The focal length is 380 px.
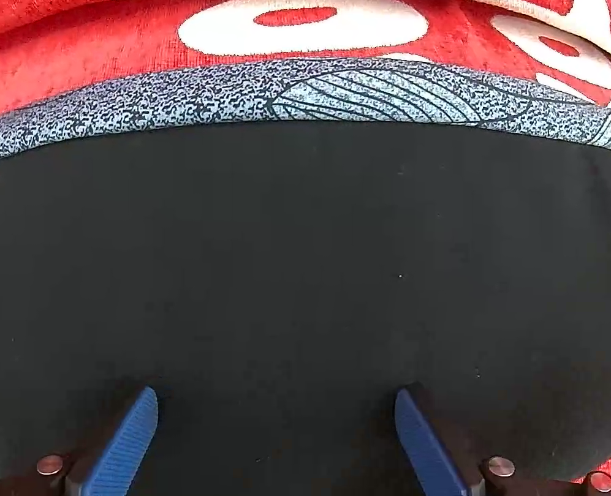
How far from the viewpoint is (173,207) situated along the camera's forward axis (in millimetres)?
126

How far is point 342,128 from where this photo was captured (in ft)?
0.460

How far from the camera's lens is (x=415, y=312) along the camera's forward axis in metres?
0.120

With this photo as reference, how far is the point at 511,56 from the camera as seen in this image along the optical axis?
0.183 m

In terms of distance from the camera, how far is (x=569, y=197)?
0.141 m

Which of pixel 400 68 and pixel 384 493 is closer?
pixel 384 493

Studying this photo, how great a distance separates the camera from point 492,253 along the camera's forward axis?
5.06 inches

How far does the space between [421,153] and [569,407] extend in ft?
0.375

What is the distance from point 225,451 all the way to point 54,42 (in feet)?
0.794

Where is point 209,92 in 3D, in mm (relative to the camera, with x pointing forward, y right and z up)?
(133, -35, 60)

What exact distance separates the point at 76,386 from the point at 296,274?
0.276ft

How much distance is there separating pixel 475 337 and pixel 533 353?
2.7cm

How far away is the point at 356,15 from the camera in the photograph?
17.9 cm

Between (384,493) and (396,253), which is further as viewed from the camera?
(396,253)

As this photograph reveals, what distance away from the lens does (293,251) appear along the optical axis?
124 millimetres

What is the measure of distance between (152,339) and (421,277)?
0.091m

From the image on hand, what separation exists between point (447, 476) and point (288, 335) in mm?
63

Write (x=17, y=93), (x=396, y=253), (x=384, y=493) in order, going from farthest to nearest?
(x=17, y=93) → (x=396, y=253) → (x=384, y=493)

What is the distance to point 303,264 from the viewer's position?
123 millimetres

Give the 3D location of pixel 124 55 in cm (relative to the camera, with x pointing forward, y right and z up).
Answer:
(16.5, -9.2, 10.5)

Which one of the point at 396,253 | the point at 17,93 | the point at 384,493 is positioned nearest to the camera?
the point at 384,493

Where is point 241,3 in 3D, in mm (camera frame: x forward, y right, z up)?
(179, -32, 138)

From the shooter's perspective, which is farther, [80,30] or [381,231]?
[80,30]
